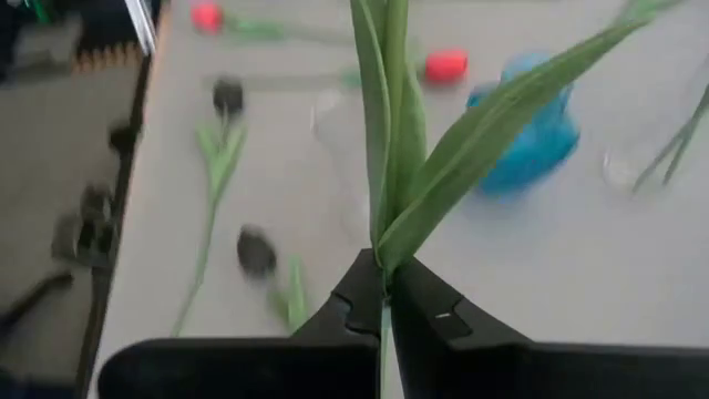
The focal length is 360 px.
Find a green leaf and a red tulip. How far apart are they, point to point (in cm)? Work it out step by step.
Green leaf: pixel (476, 140), depth ≈ 9.0 cm
Red tulip: pixel (207, 16), depth ≈ 50.0 cm
Gap across the image ≈ 34.3 cm
Depth gap = 50.0 - 9.0 = 41.0 cm
Distance = √(gap across the image² + depth gap²) = √(34.3² + 41.0²) = 53.5 cm
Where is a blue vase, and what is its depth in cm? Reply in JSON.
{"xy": [543, 145], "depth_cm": 25.5}
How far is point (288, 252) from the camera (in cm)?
34.8
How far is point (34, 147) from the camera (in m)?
1.676
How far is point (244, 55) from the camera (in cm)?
47.8
